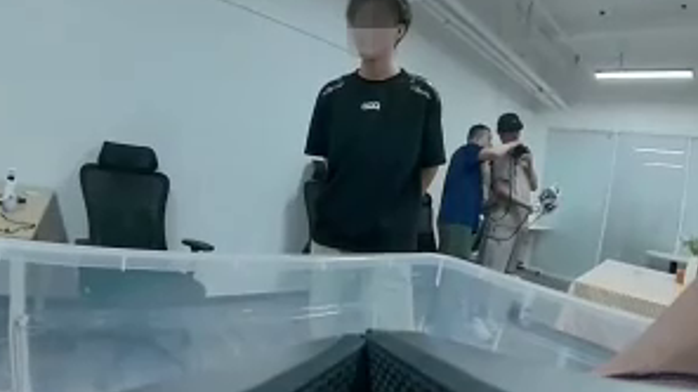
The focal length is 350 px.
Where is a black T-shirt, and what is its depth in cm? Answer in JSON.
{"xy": [371, 154], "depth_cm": 125.1}
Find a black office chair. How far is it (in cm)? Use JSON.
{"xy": [119, 194], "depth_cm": 178.1}
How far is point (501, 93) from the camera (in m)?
4.97
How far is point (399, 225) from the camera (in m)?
1.30
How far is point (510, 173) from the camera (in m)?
2.57
